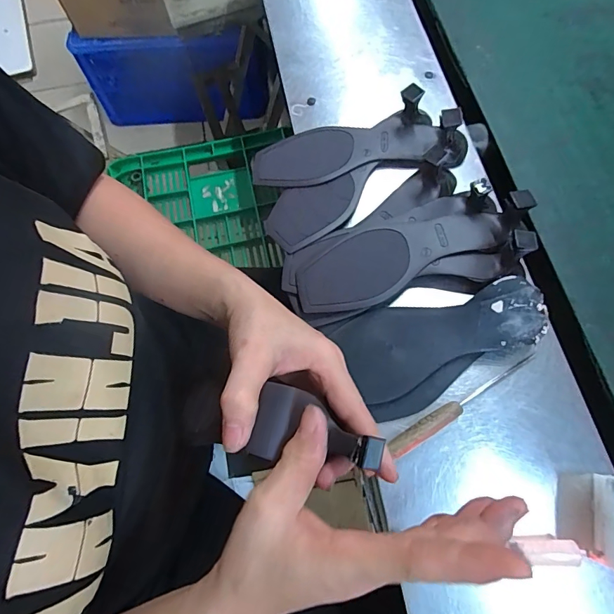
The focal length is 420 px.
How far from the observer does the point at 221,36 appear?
1.360 m

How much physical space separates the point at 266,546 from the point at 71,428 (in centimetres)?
12.1

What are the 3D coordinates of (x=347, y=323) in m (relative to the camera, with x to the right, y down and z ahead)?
(0.038, 0.016, 0.398)

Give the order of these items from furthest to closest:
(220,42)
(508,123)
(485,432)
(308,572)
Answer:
(220,42), (508,123), (485,432), (308,572)

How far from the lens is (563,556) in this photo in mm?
313

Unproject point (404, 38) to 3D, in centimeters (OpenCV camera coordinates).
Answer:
(12.8, -35.1, 54.8)

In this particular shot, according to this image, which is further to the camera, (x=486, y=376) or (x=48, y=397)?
(x=486, y=376)

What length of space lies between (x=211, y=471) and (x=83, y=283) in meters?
0.352

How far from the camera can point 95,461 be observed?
0.235 metres

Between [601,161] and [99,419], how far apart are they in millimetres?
576

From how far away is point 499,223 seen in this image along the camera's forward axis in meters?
0.419

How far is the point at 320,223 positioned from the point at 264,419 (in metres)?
0.246

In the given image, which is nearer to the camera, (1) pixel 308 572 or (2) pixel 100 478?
(1) pixel 308 572

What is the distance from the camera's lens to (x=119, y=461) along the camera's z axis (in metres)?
0.249

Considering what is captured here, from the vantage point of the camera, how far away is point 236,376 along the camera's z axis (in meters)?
0.254

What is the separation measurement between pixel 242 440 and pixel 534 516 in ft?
0.847

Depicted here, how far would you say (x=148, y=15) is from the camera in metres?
1.307

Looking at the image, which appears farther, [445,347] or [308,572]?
[445,347]

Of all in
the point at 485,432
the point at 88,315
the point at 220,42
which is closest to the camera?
the point at 88,315

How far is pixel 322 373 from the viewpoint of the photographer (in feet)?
0.899

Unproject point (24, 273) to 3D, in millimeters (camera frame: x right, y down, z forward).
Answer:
(-140, -17, 207)

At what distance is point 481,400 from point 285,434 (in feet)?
0.696

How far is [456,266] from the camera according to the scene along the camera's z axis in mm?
402
